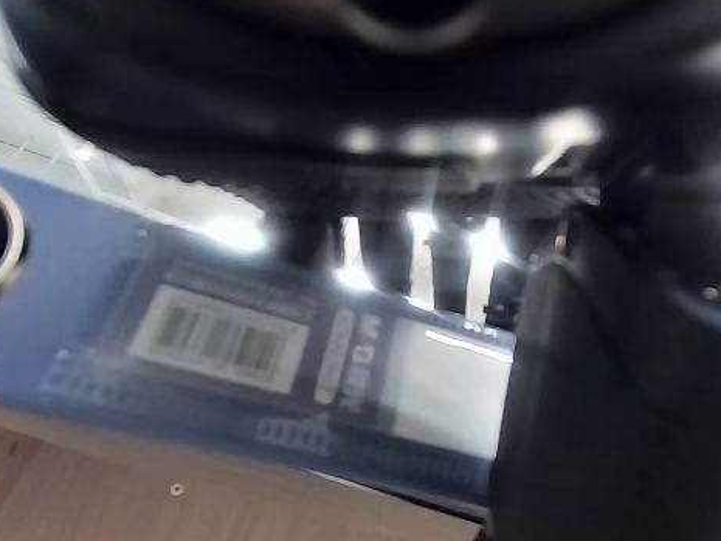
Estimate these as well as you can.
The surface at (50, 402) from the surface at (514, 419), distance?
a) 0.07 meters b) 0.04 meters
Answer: a
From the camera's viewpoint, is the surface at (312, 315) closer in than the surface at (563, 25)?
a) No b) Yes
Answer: a
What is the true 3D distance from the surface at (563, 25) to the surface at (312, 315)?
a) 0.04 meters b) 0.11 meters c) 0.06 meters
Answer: c
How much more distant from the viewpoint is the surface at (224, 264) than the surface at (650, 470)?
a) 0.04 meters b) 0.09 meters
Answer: a
